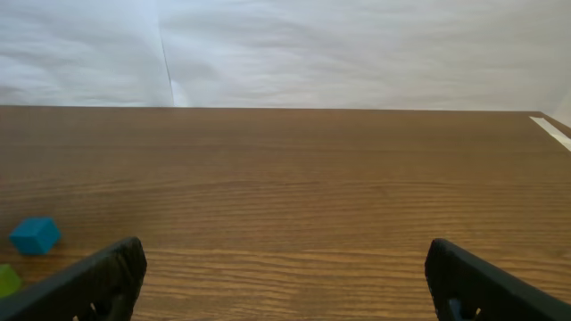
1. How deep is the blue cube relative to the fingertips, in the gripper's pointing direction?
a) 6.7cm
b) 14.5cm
b
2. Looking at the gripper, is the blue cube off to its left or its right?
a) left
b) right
a
